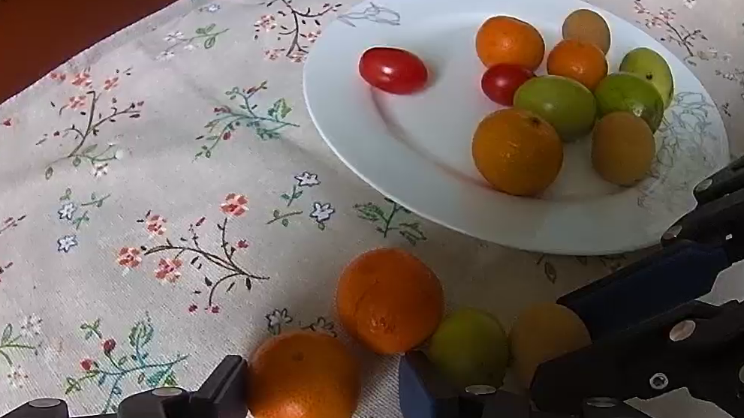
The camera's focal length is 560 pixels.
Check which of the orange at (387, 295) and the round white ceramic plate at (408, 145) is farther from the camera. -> The round white ceramic plate
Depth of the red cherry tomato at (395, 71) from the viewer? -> 23.9 cm
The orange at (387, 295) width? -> 3.2 cm
